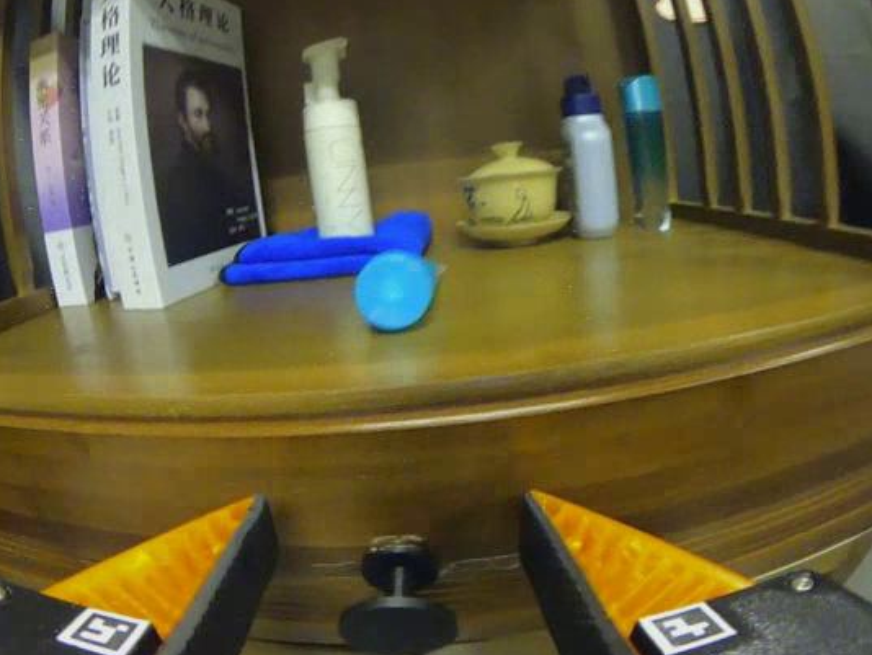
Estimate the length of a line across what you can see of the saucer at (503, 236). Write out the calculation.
Physical size ≈ 7.5 cm
Edges: (467, 235), (567, 225)
Apparent size = √((567 − 467)² + (235 − 225)²) = 100 px
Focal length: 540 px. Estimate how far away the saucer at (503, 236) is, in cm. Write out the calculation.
Distance from the camera = focal length × physical size / apparent size = 540 × 7.5 / 100 = 40.5 cm
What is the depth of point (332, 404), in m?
0.16
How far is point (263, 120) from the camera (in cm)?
48.2
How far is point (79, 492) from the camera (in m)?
0.16
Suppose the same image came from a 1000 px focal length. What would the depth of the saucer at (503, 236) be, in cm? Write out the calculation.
Distance from the camera = focal length × physical size / apparent size = 1000 × 7.5 / 100 = 75.0 cm
